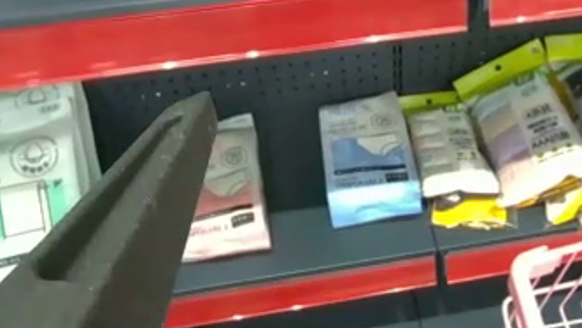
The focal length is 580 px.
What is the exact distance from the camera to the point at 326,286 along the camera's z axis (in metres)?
0.721

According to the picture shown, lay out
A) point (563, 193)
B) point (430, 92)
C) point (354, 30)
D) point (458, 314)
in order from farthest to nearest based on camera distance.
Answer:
point (458, 314) → point (430, 92) → point (563, 193) → point (354, 30)

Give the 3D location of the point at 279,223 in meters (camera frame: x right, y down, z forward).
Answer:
(-0.012, 0.076, 0.762)

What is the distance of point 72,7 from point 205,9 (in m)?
0.085

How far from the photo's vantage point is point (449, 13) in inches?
15.08

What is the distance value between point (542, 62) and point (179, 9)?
0.568 metres

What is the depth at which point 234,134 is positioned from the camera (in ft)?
2.683

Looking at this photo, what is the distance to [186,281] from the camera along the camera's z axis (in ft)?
2.402

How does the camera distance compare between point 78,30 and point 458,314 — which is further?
point 458,314

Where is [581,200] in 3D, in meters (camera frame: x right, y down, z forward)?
(0.354, 0.047, 0.671)

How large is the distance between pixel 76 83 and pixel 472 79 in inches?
20.57

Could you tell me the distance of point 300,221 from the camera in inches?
29.86

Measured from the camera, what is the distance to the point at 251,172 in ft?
2.529

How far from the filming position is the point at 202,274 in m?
0.736

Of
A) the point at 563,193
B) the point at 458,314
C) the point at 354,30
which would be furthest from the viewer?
the point at 458,314

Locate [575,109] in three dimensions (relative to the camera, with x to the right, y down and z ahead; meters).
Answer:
(0.371, -0.070, 0.711)

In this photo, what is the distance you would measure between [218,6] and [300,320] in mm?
801

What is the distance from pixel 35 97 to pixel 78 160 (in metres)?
0.095

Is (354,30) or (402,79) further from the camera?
(402,79)

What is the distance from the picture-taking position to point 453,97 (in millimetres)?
831

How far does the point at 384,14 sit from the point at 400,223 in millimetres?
400

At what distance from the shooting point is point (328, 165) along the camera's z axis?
749mm

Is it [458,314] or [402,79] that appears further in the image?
[458,314]
